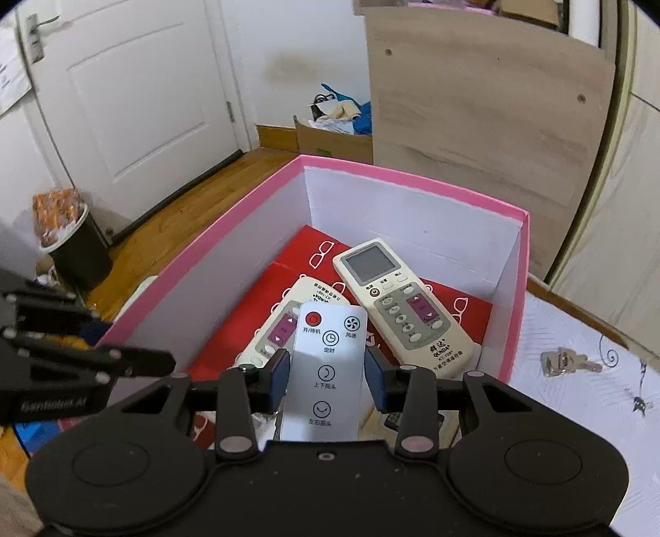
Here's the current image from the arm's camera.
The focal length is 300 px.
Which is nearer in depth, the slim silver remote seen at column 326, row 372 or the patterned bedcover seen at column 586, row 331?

The slim silver remote

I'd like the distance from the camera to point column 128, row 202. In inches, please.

Approx. 40 inches

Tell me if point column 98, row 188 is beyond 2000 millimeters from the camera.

No

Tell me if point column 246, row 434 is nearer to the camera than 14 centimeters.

Yes

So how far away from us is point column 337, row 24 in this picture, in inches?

Approx. 30 inches

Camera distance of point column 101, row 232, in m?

Approx. 0.97 meters

